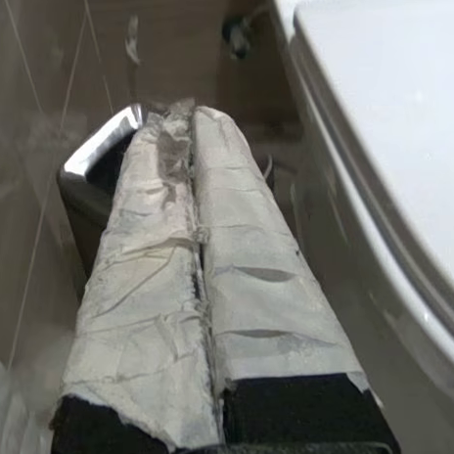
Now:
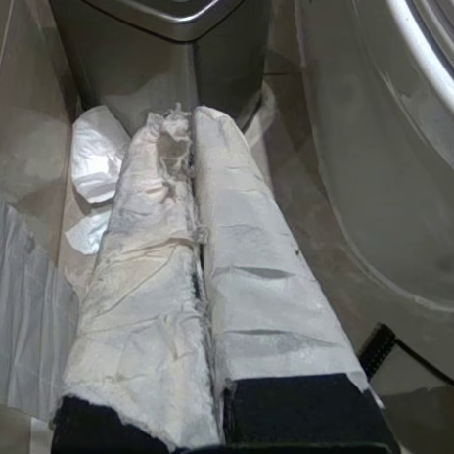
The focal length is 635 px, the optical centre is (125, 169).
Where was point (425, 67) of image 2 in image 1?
[406, 300]
